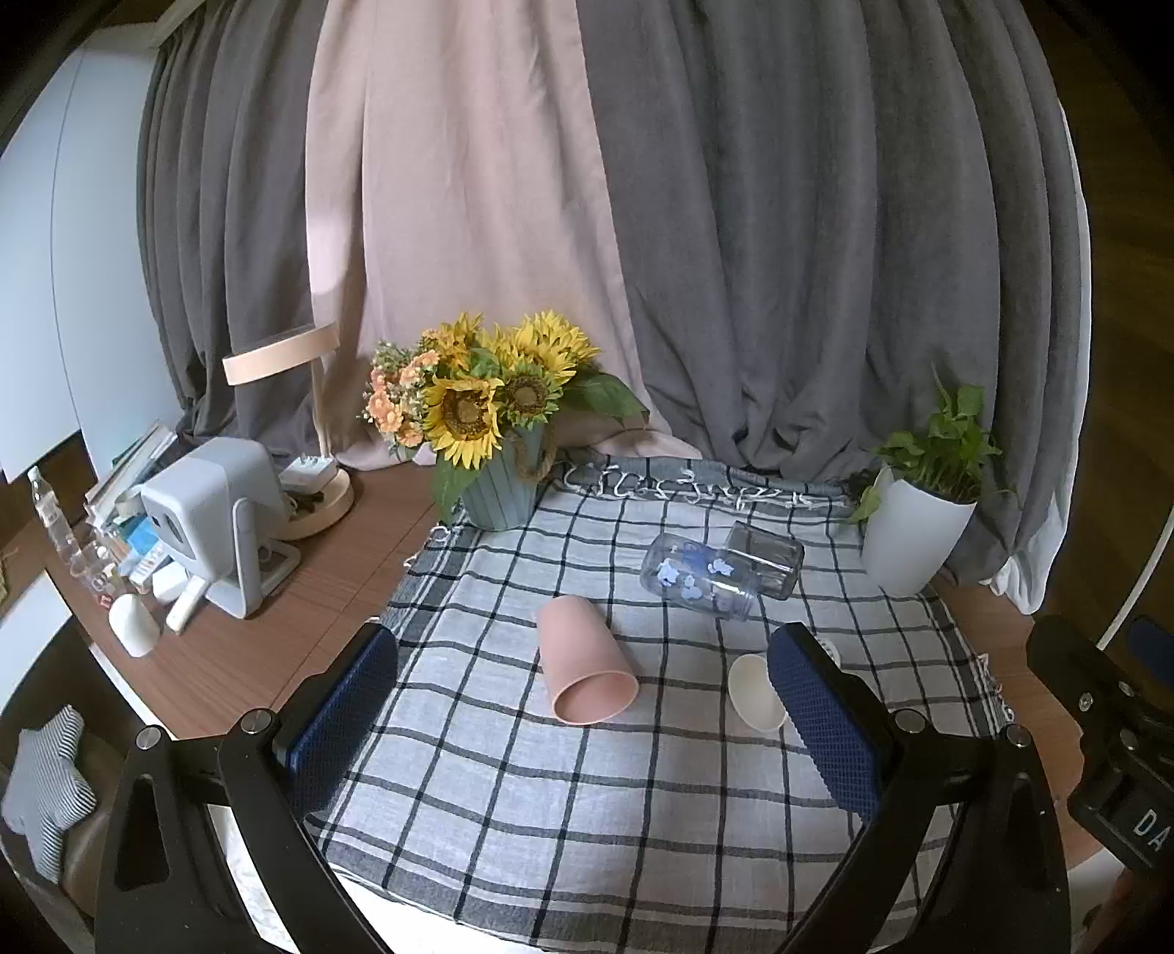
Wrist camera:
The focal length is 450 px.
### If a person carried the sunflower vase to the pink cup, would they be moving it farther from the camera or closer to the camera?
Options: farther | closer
closer

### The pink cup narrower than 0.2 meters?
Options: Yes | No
Yes

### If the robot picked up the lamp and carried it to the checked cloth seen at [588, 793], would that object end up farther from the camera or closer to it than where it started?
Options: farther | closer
closer

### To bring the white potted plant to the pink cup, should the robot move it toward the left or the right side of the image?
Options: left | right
left

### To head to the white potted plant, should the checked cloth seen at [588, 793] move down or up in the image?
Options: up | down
up

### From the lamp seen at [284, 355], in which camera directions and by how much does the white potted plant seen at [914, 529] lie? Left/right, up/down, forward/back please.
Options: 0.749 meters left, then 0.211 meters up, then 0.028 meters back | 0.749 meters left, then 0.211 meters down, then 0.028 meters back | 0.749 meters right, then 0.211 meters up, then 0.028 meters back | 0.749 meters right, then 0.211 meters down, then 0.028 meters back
0.749 meters right, then 0.211 meters down, then 0.028 meters back

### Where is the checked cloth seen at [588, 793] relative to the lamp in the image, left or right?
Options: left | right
right

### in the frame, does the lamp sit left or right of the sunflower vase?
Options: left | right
left

